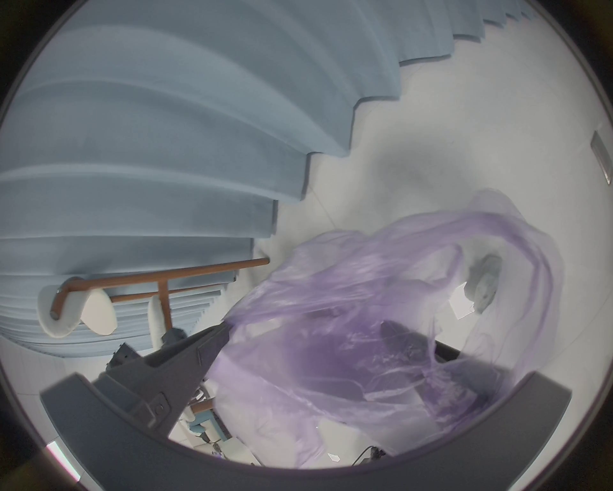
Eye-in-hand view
**In this photo, does point [327, 219] lie less than 100 centimeters from the point the shot was taken from? Reply YES or NO.**
YES.

**Give me the range from the camera to point [220, 125].**
Roughly 24.8 centimeters.

**Checking: how far is point [220, 125] from point [281, 256]?**
Roughly 44.6 centimeters.

